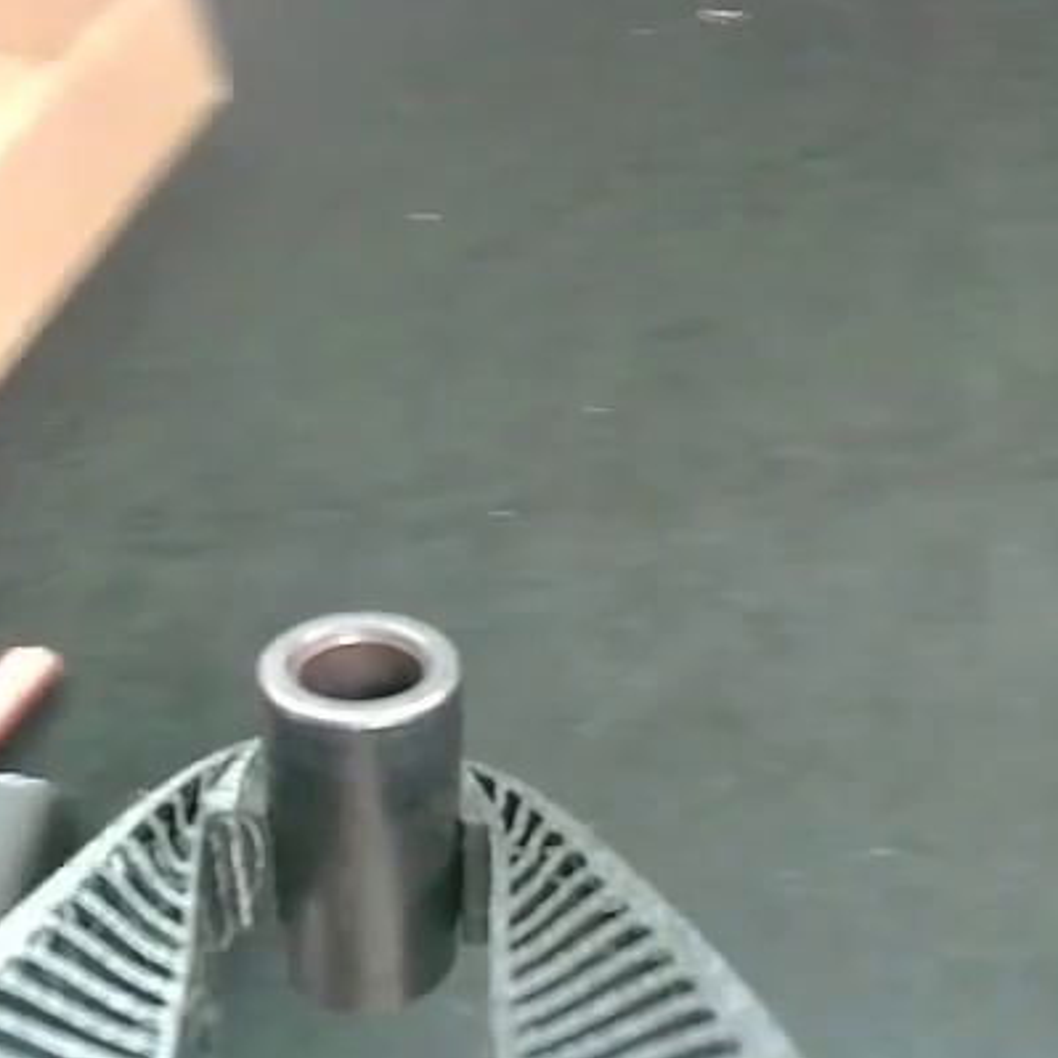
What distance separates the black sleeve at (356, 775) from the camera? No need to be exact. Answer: 4 inches
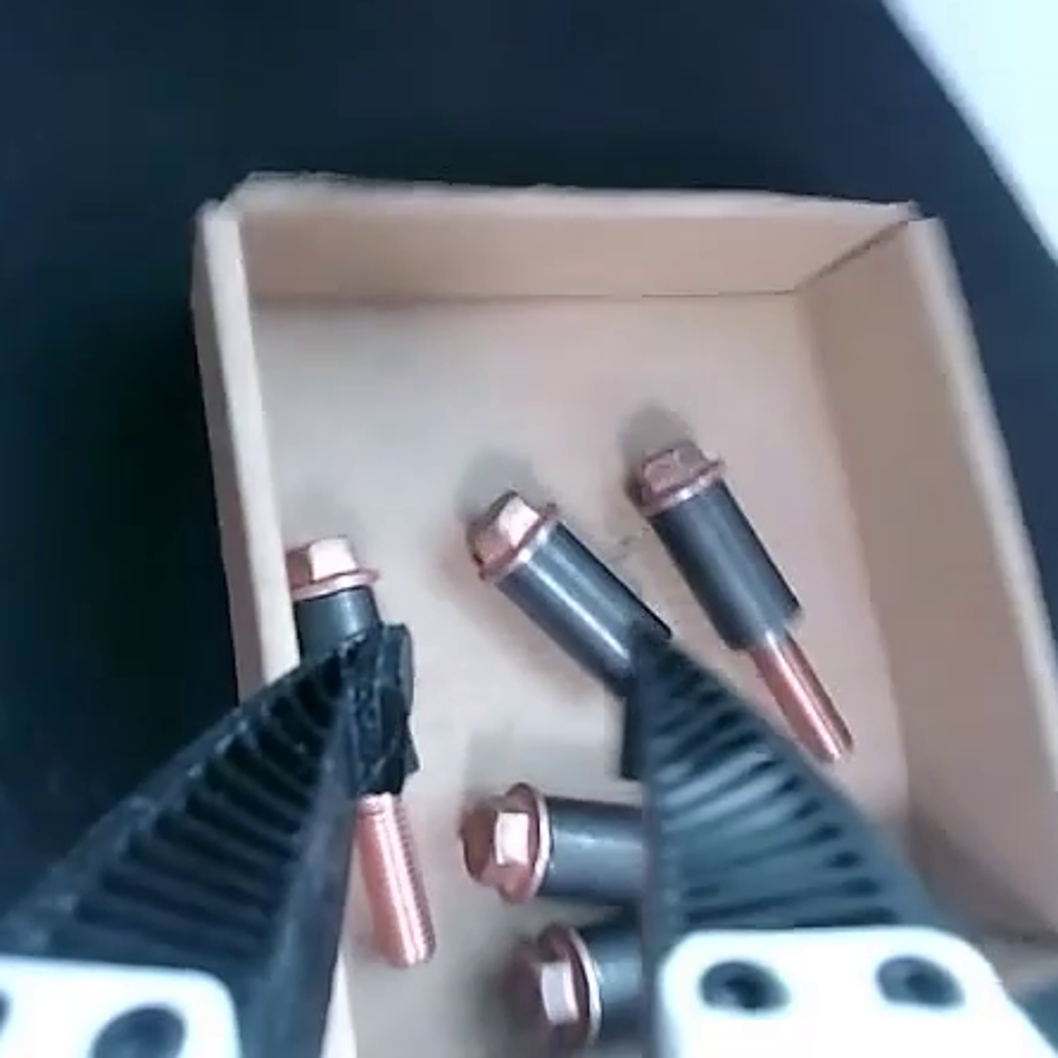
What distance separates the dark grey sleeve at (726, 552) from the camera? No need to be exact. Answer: 9 inches
